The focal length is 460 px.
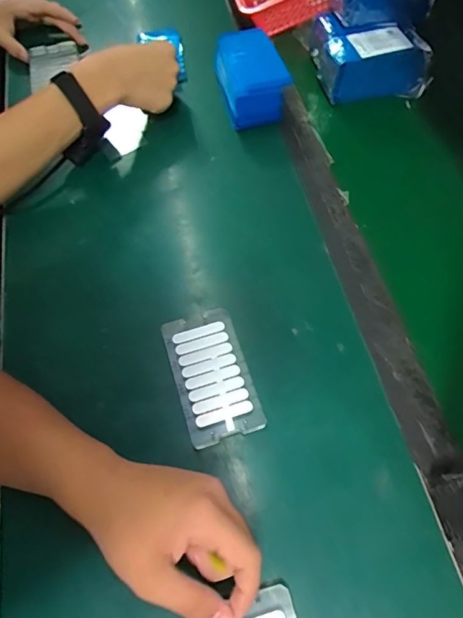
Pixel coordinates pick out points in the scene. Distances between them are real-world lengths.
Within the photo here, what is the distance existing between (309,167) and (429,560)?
42.4cm

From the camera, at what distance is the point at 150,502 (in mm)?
318

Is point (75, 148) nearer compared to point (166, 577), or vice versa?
point (166, 577)

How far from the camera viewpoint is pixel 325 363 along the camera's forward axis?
0.432 m

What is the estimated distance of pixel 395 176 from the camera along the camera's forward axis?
0.708 meters

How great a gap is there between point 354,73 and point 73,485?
562 mm

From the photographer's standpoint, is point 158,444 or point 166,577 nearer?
point 166,577

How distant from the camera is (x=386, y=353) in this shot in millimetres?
436

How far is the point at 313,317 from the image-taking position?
45.7 centimetres

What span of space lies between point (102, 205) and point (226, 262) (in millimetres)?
176

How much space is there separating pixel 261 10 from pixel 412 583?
2.274ft

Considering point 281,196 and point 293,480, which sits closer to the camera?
point 293,480

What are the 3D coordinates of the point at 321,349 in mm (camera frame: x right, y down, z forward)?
(87, 39, 439)

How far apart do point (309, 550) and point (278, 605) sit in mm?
47

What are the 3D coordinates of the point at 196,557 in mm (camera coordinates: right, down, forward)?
(-24, 172, 316)

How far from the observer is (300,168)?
555mm

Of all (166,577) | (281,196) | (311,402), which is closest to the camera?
(166,577)

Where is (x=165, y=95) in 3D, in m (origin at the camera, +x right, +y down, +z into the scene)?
(-0.082, -0.266, 0.568)

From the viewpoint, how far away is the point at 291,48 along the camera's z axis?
0.697 metres

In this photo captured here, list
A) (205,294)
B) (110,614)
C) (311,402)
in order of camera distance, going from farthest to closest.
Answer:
(205,294)
(311,402)
(110,614)

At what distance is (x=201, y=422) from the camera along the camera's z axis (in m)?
0.402

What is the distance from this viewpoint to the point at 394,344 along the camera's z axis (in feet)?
1.445

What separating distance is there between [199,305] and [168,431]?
0.432ft
